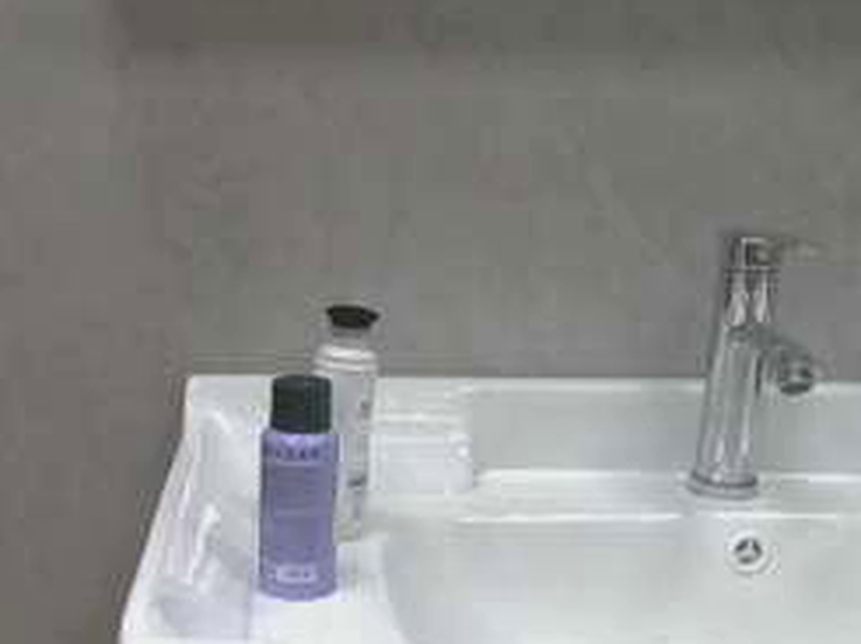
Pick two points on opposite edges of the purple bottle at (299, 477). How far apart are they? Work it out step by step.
Physical size ≈ 12.7 cm
Edge pixels: (299, 376), (299, 600)
Apparent size = 600 - 376 = 224 px
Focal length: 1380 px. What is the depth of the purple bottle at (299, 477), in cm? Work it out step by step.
Distance = focal length * physical size / apparent size = 1380 * 12.7 / 224 = 78.2 cm
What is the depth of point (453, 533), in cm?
93.9
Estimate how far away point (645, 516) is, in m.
0.956
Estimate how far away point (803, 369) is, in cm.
87.0
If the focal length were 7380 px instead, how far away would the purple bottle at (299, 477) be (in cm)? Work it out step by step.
Distance = focal length * physical size / apparent size = 7380 * 12.7 / 224 = 418.4 cm
